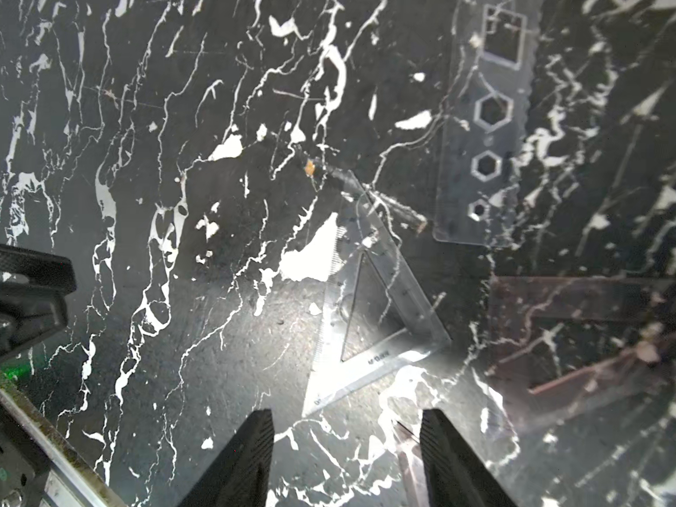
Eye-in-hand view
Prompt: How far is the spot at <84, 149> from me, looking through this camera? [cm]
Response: 20.3 cm, roughly.

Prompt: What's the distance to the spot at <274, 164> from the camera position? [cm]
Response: 15.7 cm.

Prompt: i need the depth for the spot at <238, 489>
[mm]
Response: Estimated at 65 mm.

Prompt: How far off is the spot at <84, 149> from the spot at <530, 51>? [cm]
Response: Roughly 26.2 cm in a straight line.

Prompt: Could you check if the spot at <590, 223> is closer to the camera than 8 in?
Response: Yes

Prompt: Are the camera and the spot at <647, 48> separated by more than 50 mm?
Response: Yes

